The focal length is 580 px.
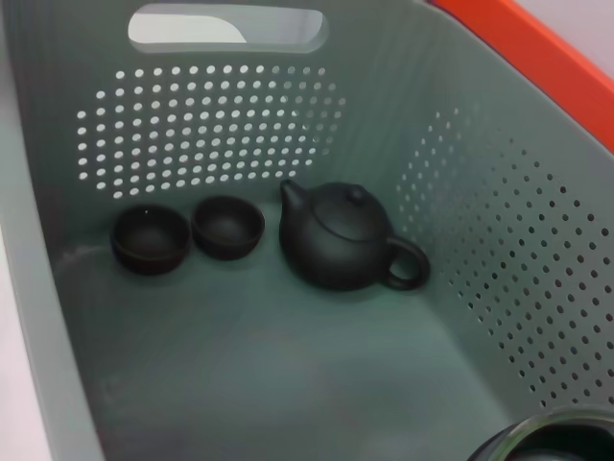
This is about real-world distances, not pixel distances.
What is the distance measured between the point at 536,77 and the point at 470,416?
0.665 ft

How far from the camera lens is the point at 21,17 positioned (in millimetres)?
246

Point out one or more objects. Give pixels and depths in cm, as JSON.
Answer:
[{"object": "black teapot", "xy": [342, 235], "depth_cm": 37.4}]

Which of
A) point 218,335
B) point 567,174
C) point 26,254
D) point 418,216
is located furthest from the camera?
point 418,216

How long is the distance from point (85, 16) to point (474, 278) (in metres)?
0.27

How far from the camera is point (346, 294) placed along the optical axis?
0.40 m

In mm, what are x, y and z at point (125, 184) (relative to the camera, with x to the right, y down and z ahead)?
(-115, -30, 357)

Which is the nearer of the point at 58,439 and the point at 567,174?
the point at 58,439

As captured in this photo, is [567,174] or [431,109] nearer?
[567,174]

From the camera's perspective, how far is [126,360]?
0.33 metres

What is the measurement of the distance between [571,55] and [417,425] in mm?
220

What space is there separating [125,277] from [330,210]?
0.14 metres

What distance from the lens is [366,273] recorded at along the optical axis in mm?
381

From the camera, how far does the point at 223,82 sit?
0.34 m

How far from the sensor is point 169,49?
0.31 meters

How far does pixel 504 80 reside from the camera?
32.8cm

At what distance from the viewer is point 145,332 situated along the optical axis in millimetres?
340

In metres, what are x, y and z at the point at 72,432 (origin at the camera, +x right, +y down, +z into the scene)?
(-0.057, 0.047, 0.140)
